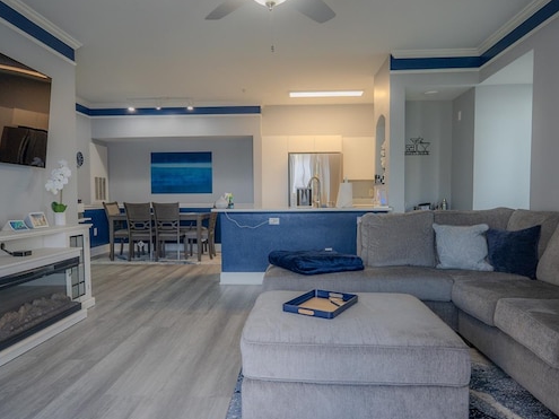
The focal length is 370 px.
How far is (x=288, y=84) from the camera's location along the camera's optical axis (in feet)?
19.0

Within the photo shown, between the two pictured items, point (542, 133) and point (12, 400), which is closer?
point (12, 400)

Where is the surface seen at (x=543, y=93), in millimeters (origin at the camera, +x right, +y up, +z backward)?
(2323, 1022, -3287)

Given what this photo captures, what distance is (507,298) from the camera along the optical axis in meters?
2.12

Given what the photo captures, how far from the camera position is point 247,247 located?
4.61 meters

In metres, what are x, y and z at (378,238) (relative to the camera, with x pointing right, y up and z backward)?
(0.87, -0.26, -3.25)

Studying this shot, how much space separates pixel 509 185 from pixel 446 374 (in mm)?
3854

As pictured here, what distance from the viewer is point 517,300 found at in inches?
80.9

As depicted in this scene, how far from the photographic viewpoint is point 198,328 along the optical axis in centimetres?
306

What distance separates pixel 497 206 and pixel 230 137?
473 cm

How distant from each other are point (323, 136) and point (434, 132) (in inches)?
82.2

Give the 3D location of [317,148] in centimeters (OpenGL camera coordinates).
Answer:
(72, 114, -698)

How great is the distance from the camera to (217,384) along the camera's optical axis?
6.96 ft

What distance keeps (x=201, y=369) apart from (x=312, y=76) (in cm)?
437

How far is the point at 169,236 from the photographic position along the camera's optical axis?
6168 millimetres

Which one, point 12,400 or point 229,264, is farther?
point 229,264

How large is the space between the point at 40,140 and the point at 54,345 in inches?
70.6

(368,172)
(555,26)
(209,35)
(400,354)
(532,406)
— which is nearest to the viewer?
(400,354)

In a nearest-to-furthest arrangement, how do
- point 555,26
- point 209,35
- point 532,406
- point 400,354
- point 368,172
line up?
point 400,354, point 532,406, point 555,26, point 209,35, point 368,172

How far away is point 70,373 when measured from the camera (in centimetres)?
229

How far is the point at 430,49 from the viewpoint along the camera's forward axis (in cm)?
443

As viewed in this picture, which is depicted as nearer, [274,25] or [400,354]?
[400,354]

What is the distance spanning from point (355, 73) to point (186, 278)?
368cm
